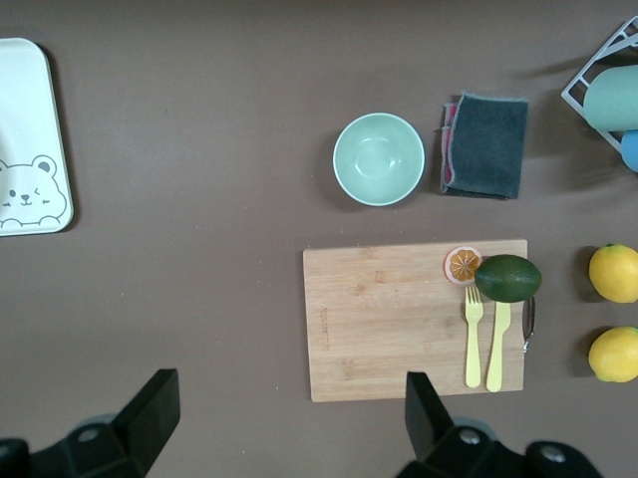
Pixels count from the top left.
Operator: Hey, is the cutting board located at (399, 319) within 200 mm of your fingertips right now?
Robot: no
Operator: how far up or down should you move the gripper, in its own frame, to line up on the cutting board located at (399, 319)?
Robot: 105 mm down
